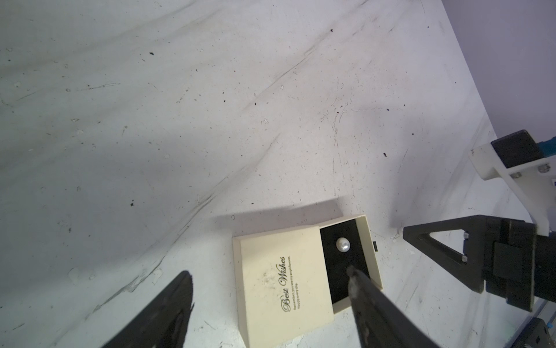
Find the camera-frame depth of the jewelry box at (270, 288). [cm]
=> 16.2 cm
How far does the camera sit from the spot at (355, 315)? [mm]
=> 90 mm
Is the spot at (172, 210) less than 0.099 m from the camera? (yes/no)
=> no
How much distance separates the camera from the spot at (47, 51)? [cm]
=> 17.2 cm
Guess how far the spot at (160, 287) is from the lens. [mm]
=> 164 mm
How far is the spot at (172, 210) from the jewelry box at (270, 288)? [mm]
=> 109 mm
